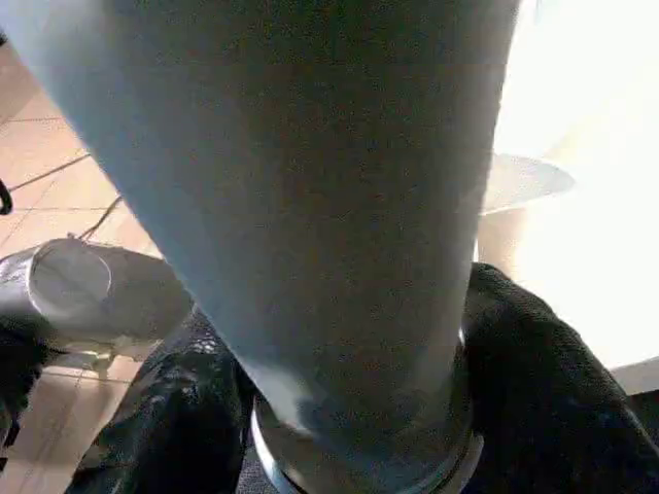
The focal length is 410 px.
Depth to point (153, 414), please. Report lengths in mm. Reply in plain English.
The estimated depth of point (153, 414) from the camera is 62 millimetres.
